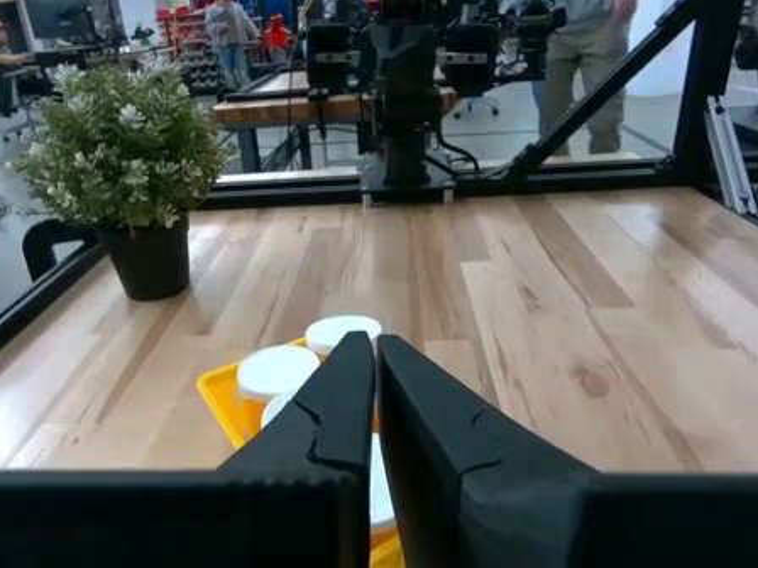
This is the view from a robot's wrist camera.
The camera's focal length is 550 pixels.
Would nudging the white cap near <278, 367> leftward in the camera's view give it more room from the plant?
[A] no [B] yes
Answer: [A]
To crop this photo so the white cap near <278, 367> is cut out but the plant stays in, which side should be trimmed: left or right?
[A] left [B] right
Answer: [B]
Scanning the photo from top to bottom, do you reach the white cap near <278, 367> before the plant?
[A] no [B] yes
Answer: [A]
Which half of the picture would contain the part of the basket near <217, 384>, right or left, after a flip that keeps the top and bottom edges where they are?
[A] left [B] right
Answer: [B]
